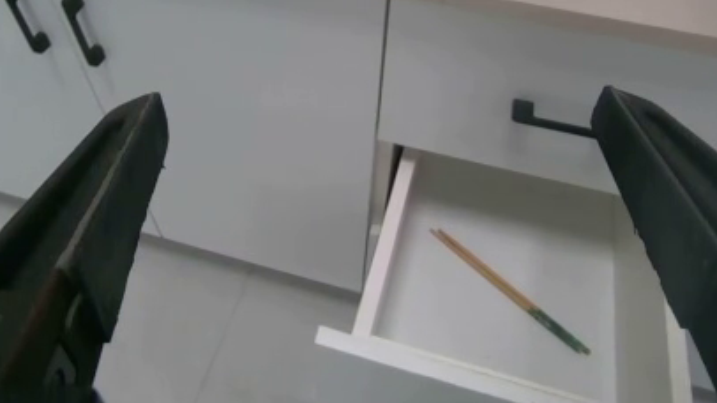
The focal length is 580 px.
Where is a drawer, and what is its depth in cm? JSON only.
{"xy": [502, 207], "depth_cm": 80.7}
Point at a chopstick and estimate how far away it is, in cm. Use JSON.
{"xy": [442, 235], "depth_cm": 77.6}
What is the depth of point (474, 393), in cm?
50.8
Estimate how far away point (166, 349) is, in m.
1.01
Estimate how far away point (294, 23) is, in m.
0.55
